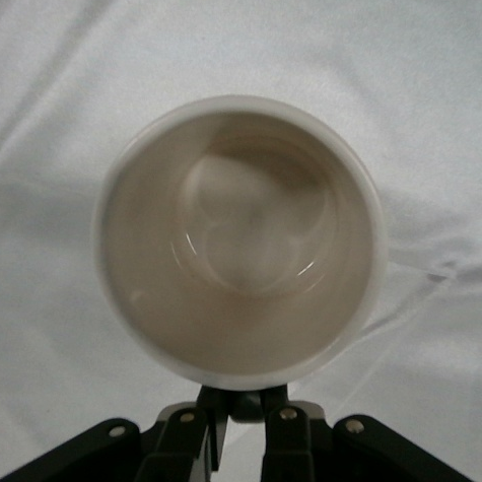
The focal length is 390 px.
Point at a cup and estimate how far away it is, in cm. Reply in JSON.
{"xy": [241, 232], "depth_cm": 19.9}
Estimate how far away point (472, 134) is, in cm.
21.2
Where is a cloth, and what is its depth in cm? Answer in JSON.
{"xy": [461, 96], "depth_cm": 21.0}
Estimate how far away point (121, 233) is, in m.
0.145
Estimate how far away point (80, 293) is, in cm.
24.5
